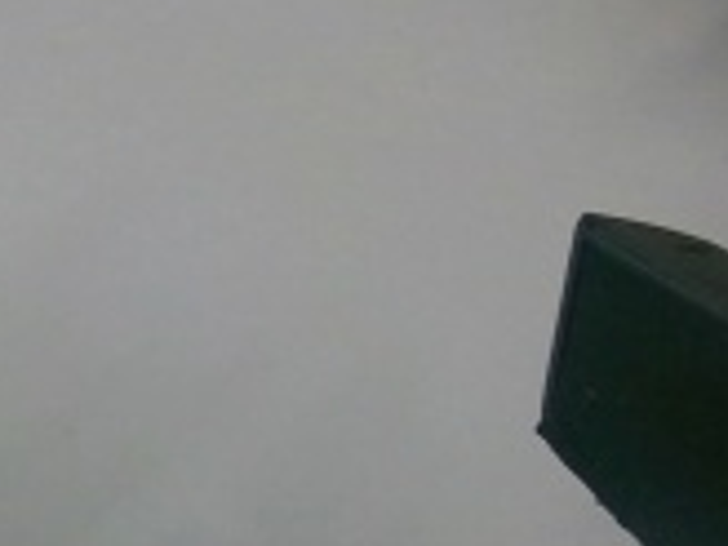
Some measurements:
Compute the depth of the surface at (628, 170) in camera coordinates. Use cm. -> Roughly 24.7 cm from the viewpoint.
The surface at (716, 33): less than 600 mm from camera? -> Yep
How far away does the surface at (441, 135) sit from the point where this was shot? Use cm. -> I'd say 23.7 cm.
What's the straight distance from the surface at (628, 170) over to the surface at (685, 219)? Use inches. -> I get 0.7 in.
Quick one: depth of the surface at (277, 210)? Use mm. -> Approximately 201 mm.
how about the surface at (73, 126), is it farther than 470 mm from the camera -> Nope
